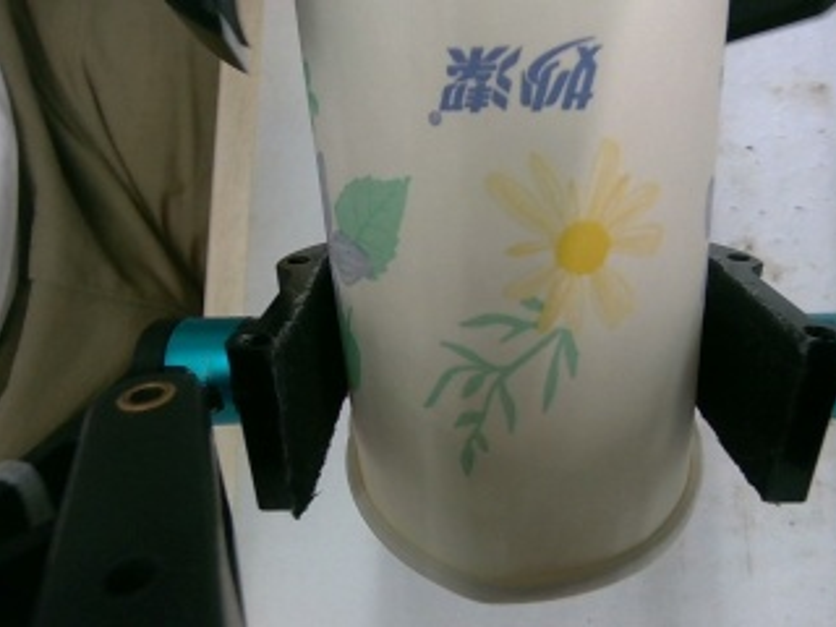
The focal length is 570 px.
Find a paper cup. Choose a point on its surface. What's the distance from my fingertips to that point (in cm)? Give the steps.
Where the fingertips would meet: pixel (511, 346), depth ≈ 11.2 cm
Paper cup: pixel (515, 116), depth ≈ 6.6 cm
Ahead = object depth - fingertip depth = 6.6 - 11.2 = -4.6 cm
Right of the fingertips ≈ -0.3 cm
Down from the fingertips ≈ -2.9 cm
Total distance = √(ahead² + right² + down²) = √((-4.6)² + (-0.3)² + (-2.9)²) = 5.4 cm
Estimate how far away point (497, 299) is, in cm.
7.4
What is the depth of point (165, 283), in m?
0.286
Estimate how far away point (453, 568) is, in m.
0.091
